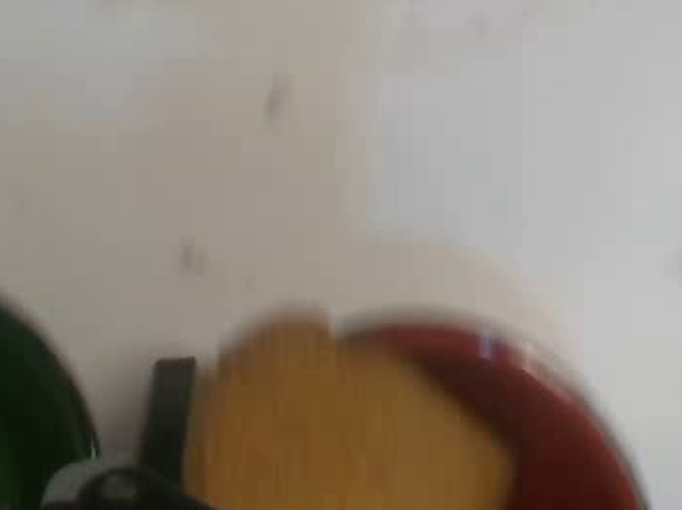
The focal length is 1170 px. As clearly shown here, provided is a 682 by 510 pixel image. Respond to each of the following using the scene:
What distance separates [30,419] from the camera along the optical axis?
0.420m

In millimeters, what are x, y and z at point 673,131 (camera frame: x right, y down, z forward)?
(130, -49, 478)

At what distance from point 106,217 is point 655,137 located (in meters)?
0.218

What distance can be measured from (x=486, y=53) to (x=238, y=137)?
10.5 cm

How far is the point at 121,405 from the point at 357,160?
0.427 feet

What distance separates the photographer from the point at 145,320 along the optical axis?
1.441 ft

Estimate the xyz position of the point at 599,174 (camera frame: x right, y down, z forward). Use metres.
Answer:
(0.100, -0.032, 0.471)

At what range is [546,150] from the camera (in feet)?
1.543

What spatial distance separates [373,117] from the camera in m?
0.464

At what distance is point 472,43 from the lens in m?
0.475

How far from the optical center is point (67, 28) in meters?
0.456

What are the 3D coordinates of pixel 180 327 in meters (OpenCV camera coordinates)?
(-0.060, 0.028, 0.440)

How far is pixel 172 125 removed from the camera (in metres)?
0.454

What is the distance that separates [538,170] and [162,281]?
0.153 m

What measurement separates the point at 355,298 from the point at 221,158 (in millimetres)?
75

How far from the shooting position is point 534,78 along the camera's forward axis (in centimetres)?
47.5

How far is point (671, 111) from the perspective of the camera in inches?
18.88

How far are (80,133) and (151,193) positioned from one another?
0.120 feet
